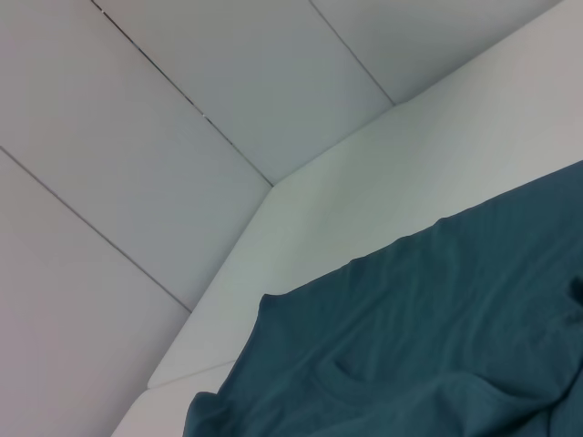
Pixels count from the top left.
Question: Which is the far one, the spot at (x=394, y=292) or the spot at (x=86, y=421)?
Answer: The spot at (x=86, y=421)

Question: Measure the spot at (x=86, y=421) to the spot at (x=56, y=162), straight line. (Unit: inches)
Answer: 18.7 inches

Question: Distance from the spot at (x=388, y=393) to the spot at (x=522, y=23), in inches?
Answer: 26.3 inches

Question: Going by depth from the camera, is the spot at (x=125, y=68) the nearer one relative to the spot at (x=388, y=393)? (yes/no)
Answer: No

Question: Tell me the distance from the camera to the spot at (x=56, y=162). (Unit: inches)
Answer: 41.4 inches

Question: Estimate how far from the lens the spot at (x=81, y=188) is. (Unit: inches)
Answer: 42.0 inches

